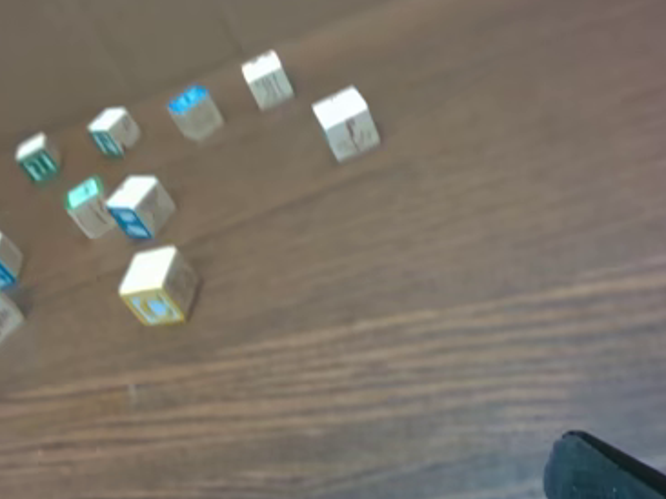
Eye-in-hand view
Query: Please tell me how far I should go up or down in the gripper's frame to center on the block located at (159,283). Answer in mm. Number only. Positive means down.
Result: +81
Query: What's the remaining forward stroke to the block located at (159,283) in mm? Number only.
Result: 209
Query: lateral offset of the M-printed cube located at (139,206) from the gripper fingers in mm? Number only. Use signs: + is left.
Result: +87
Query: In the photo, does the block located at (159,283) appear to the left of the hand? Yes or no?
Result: yes
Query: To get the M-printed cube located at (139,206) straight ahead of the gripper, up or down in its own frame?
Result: down
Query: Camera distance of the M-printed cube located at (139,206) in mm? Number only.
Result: 398
